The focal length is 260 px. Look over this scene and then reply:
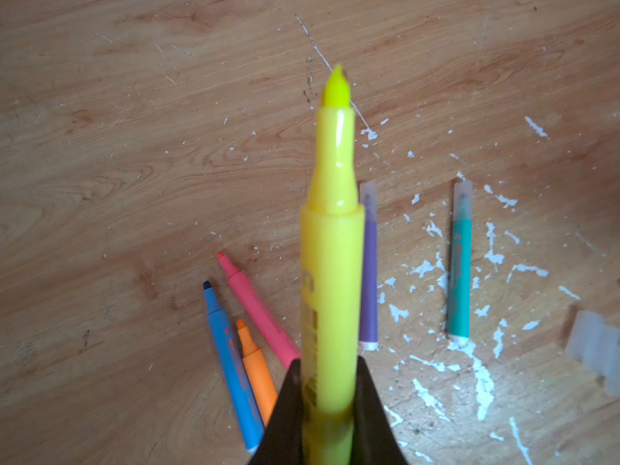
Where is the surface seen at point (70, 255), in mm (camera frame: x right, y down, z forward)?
(-211, 19, 243)

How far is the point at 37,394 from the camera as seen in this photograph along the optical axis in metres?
0.217

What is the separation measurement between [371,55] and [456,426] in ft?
1.114

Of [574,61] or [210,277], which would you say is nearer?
[210,277]

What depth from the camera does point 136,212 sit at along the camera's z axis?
250 mm

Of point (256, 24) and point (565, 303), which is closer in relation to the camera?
point (565, 303)

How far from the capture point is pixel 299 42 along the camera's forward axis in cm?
29.3

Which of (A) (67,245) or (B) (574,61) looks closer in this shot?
(A) (67,245)

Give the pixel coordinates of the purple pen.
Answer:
(367, 277)

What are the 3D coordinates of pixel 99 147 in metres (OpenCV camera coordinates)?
(-0.209, -0.080, 0.268)

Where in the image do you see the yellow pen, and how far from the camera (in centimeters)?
(333, 262), 5.7 centimeters

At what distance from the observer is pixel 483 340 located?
21.3 centimetres

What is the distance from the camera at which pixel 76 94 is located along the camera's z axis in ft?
0.932

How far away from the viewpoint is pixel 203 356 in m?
0.219

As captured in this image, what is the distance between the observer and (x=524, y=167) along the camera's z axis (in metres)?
0.248

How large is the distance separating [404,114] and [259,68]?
165mm

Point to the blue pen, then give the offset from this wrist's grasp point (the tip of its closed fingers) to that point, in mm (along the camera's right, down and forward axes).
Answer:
[226, 362], offset (-67, 44, 109)

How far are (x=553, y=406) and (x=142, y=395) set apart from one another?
1.055 feet

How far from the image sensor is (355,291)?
0.061 metres

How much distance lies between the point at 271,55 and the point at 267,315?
0.259 m
